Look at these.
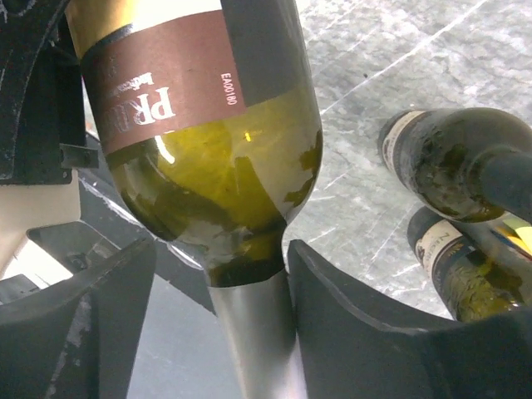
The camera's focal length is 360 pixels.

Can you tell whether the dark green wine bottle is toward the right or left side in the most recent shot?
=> Right
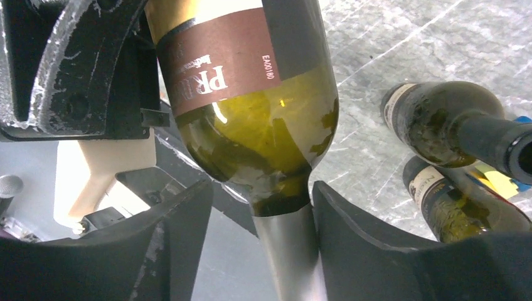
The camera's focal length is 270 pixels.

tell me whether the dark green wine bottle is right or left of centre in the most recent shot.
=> Right
